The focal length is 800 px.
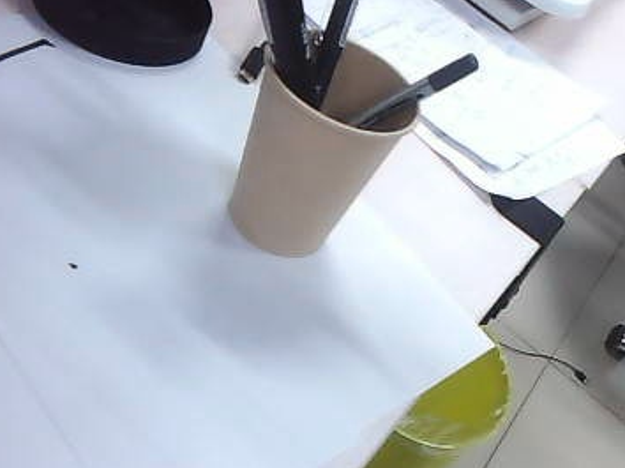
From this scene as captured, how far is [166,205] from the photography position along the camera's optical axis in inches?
15.74

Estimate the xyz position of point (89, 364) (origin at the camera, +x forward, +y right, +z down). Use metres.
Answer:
(0.325, -0.085, 0.050)

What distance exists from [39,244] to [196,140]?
11.4 centimetres

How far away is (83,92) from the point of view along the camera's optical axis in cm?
43.4

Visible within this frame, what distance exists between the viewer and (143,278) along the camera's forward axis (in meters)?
0.36

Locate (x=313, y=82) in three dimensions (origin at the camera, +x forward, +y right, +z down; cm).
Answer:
(35.5, 0.0, -6.7)

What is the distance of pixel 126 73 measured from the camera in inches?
18.12

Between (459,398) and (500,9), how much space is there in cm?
53.3

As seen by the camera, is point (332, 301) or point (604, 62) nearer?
point (332, 301)

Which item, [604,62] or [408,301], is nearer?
[408,301]

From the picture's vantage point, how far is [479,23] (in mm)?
694

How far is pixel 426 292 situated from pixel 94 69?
21.5 centimetres

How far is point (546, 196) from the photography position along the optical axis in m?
0.54

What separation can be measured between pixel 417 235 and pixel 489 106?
186 mm

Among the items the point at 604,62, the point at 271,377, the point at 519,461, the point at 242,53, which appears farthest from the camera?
the point at 519,461

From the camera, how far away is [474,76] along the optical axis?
620mm

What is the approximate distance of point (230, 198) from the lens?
40.9 cm

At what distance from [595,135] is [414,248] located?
0.27m

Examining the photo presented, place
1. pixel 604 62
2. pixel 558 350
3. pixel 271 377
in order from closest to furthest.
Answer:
pixel 271 377 → pixel 604 62 → pixel 558 350

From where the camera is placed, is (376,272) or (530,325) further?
(530,325)

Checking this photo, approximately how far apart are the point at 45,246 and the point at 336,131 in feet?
0.43

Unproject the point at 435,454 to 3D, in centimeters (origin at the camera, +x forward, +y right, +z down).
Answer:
(96.2, 14.8, 26.7)

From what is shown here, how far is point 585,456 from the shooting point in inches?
55.31
